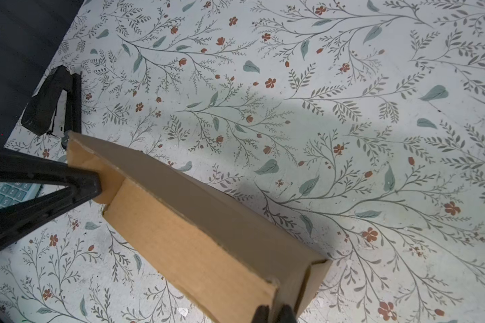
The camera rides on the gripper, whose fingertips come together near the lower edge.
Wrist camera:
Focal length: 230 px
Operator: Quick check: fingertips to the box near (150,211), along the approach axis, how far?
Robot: 2.8 inches forward.
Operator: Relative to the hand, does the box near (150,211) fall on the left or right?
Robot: Should be left.
